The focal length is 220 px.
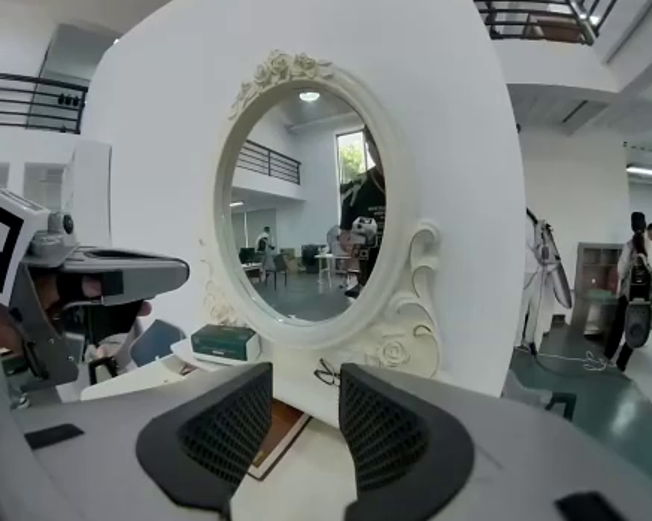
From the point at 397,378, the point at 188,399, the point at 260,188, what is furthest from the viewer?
the point at 260,188

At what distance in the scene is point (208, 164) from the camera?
594 mm

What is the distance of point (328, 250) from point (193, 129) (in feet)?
2.07

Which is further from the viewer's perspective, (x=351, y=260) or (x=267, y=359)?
(x=267, y=359)

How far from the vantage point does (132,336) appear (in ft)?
3.20

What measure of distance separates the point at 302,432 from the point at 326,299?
0.960 ft

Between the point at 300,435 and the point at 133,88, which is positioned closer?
the point at 300,435

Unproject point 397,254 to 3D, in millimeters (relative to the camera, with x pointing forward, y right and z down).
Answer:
(385, 124, -10)

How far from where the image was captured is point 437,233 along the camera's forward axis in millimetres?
365

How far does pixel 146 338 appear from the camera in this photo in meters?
0.87

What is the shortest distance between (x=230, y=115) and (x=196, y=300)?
0.60m

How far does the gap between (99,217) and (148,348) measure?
3.308 ft

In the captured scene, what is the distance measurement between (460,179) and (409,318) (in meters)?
0.27

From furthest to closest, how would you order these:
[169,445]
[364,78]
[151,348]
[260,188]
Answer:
[151,348]
[260,188]
[364,78]
[169,445]

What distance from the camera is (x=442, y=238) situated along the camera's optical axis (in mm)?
387

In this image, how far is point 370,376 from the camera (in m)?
0.09

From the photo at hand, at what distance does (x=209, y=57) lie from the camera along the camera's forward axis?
553 mm

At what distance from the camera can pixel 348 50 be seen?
38.3 cm

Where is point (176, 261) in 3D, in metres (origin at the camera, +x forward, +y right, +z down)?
(0.176, -0.132, 0.002)

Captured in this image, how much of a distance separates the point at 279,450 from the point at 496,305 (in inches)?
18.55

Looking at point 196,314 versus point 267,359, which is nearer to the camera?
point 267,359

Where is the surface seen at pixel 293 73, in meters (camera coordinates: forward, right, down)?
(0.411, -0.066, -0.417)

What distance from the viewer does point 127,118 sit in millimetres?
939
